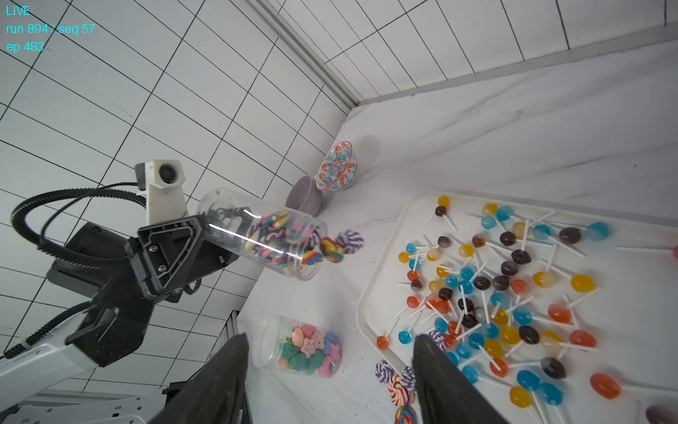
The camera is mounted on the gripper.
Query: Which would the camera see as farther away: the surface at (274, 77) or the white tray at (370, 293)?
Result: Between the surface at (274, 77) and the white tray at (370, 293), the greater distance from the camera belongs to the surface at (274, 77).
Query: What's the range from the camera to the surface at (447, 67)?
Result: Along the camera's viewing axis, the surface at (447, 67) is 44.4 centimeters out.
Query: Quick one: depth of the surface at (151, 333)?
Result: The photo places the surface at (151, 333) at a depth of 65.5 centimeters.
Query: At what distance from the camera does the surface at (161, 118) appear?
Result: The distance between the camera and the surface at (161, 118) comes out to 56.4 centimeters.
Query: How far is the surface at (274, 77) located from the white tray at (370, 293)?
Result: The surface at (274, 77) and the white tray at (370, 293) sit about 58.4 centimeters from each other.
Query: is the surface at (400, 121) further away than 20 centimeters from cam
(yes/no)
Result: Yes
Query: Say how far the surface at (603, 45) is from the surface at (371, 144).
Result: The surface at (603, 45) and the surface at (371, 144) sit about 36.2 centimeters from each other.
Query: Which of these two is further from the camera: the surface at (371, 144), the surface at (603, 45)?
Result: Comparing how far the surface at (371, 144) and the surface at (603, 45) are from the camera, the farther is the surface at (371, 144).
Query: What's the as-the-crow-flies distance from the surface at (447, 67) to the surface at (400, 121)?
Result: The surface at (400, 121) lies at a distance from the surface at (447, 67) of about 12.0 centimeters.
